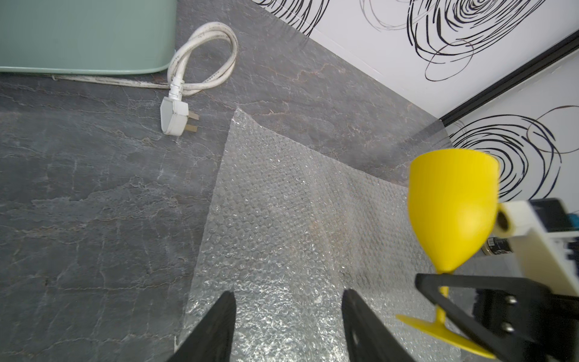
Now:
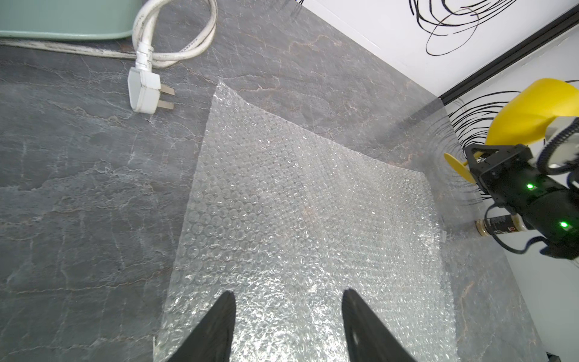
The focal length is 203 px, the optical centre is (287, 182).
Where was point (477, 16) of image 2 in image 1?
[472, 47]
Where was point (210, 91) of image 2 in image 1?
[228, 116]
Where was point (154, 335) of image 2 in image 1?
[175, 334]
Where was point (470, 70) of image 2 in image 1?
[468, 94]
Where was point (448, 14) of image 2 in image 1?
[444, 45]
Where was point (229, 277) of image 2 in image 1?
[242, 285]
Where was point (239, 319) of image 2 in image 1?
[250, 324]
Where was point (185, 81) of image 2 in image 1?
[207, 107]
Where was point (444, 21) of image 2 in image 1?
[441, 51]
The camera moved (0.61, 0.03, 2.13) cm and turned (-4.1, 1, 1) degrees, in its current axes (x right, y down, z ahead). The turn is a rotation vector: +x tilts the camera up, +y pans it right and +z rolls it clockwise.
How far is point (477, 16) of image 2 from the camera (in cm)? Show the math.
Same point in image 1: (472, 47)
Lens distortion: small, but non-square pixels can throw off triangulation
Depth ≈ 50.8 cm
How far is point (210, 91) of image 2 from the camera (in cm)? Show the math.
Same point in image 1: (228, 116)
Lens distortion: small, but non-square pixels can throw off triangulation
Depth ≈ 23.5 cm
